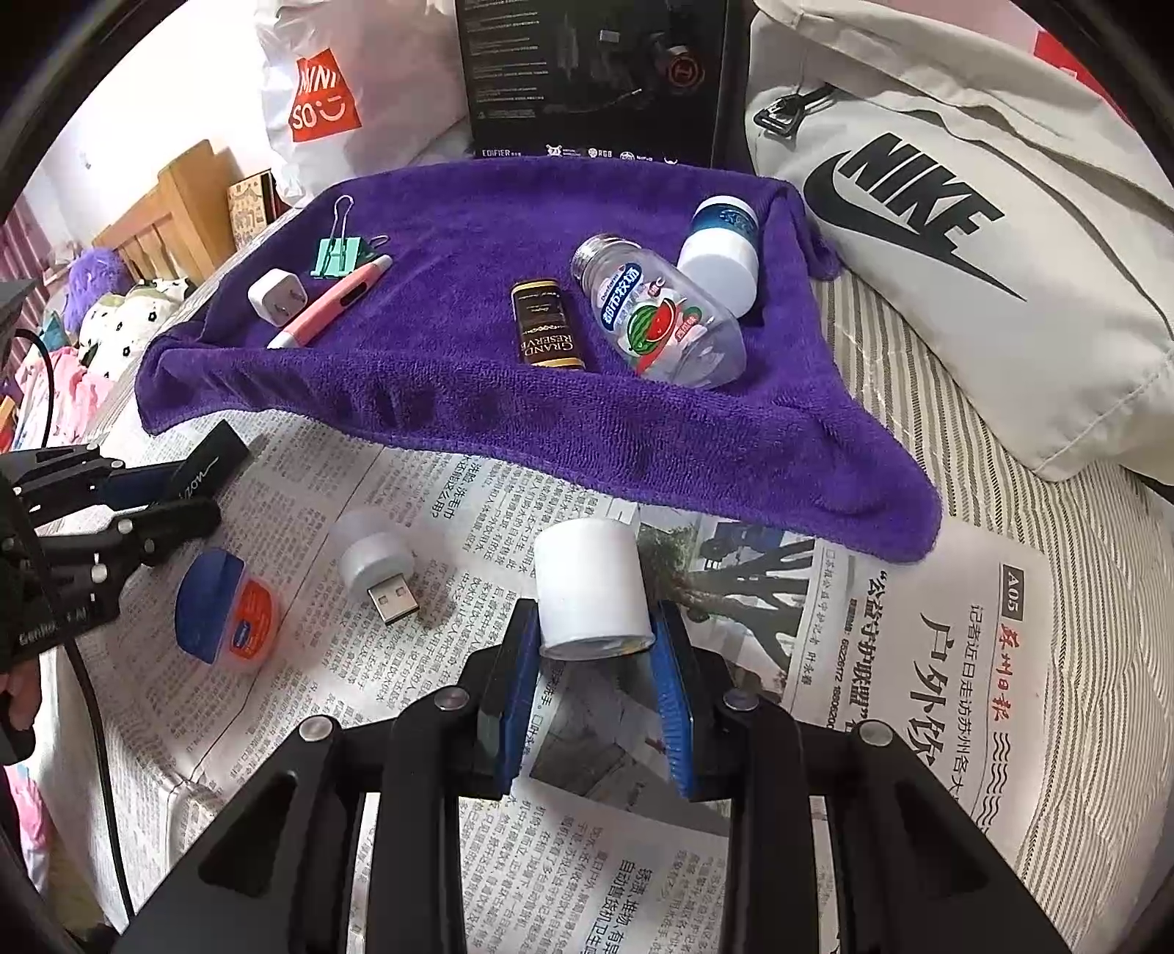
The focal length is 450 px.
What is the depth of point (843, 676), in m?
0.112
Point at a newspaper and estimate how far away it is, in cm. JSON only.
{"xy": [593, 859], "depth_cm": 9.0}
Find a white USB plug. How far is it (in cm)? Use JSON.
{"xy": [373, 555], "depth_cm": 11.4}
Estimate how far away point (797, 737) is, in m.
0.065
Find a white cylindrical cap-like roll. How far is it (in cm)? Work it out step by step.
Position in the image: (593, 607)
Opposite edges: (537, 592), (643, 584)
Size in the image = sqrt((643 - 537)^2 + (592 - 584)^2) = 106 px
Real size ≈ 2.6 cm
Distance from the camera = focal length * real size / size in the image = 450 * 2.6 / 106 = 11.0 cm
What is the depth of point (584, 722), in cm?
11.1
